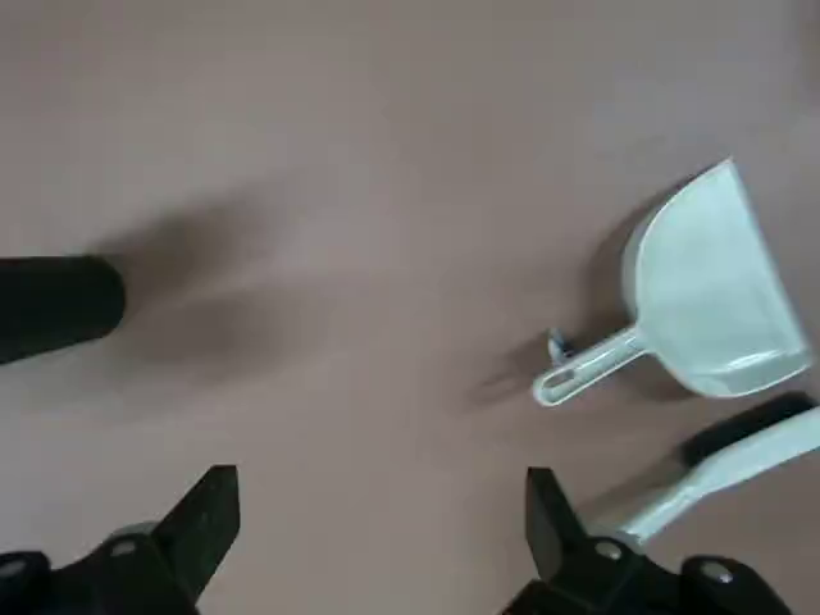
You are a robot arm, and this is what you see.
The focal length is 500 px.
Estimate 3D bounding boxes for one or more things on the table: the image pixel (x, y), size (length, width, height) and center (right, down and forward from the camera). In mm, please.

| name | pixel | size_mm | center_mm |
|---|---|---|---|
| white dustpan | [705, 296] | [290, 236, 69] | [259, 18, 509] |

